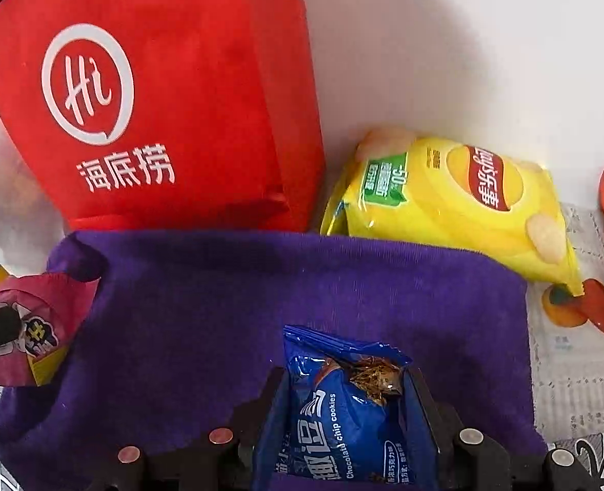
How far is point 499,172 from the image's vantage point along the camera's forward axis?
0.193 meters

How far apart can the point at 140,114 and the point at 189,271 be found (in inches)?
4.46

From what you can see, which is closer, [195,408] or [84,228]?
[195,408]

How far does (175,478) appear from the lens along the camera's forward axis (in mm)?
59

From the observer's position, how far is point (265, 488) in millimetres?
65

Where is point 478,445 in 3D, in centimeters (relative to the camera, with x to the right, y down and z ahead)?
(4.3, 4.9, 5.8)

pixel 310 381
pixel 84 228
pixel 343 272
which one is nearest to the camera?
pixel 310 381

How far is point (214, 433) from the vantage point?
0.074m

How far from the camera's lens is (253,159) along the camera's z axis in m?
0.158

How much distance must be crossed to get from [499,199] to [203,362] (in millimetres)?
216

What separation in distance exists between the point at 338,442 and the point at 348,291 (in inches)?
3.95

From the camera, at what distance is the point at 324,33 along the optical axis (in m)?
0.192

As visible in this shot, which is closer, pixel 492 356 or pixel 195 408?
pixel 492 356

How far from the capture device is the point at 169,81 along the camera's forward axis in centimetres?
13.0

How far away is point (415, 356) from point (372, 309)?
0.119 ft

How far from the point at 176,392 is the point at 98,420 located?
0.070 m

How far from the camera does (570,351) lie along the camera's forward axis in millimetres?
143

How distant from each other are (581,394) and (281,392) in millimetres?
182

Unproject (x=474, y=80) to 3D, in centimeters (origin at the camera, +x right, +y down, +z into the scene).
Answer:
(12.2, -13.1, 19.0)

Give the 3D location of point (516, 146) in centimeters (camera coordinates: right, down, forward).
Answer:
(17.7, -9.3, 21.8)

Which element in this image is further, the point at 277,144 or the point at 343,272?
the point at 343,272

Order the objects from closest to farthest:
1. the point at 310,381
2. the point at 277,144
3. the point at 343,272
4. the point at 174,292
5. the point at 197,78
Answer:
the point at 310,381 → the point at 197,78 → the point at 277,144 → the point at 343,272 → the point at 174,292

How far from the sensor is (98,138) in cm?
16.4
